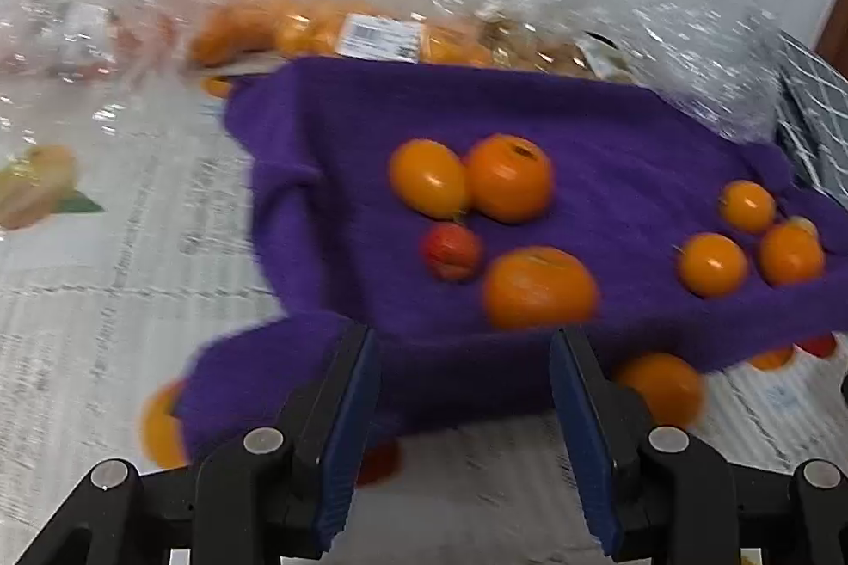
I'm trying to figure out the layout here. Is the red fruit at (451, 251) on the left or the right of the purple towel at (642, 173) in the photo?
left
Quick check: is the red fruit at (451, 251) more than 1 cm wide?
Yes
